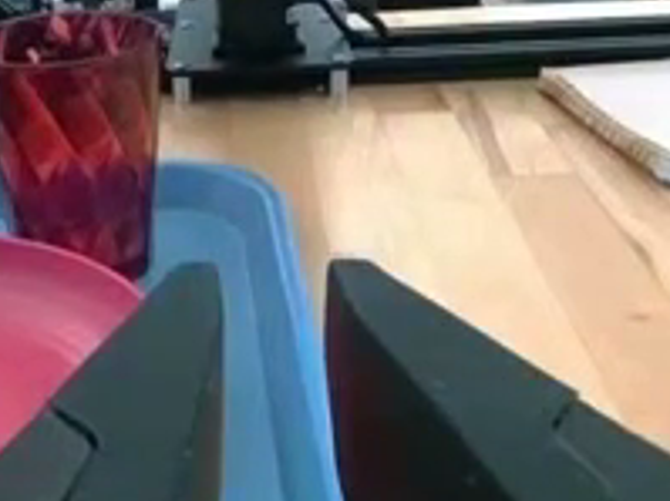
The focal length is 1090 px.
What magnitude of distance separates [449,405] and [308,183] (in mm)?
537

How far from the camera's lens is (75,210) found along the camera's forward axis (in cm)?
46.4

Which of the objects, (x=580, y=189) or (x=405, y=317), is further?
(x=580, y=189)

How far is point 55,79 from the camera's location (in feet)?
1.417

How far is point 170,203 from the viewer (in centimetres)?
57.7

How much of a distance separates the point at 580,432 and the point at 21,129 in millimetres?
404

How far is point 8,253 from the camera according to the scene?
17.67 inches

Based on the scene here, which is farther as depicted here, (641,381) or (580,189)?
(580,189)

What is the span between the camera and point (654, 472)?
0.069 meters

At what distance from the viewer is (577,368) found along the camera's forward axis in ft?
1.475

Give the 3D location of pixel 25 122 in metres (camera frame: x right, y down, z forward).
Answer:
(-0.130, -0.053, 0.443)

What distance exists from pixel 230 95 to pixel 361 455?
0.667 m

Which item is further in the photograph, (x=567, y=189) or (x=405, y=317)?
(x=567, y=189)

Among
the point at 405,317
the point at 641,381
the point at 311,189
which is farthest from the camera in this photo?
the point at 311,189

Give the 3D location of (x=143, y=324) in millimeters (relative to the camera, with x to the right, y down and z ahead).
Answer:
(-16, 6, 88)

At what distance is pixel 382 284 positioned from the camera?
10.1 centimetres

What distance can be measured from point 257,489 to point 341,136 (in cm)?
33.4

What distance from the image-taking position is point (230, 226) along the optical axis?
556 millimetres

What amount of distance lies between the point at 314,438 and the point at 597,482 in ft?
1.012

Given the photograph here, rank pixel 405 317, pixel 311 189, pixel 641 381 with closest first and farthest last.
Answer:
1. pixel 405 317
2. pixel 641 381
3. pixel 311 189

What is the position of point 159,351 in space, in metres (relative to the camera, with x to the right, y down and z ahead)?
(-0.013, 0.007, 0.082)

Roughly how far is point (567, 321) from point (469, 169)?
16.9 cm

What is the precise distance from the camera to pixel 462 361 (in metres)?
0.084
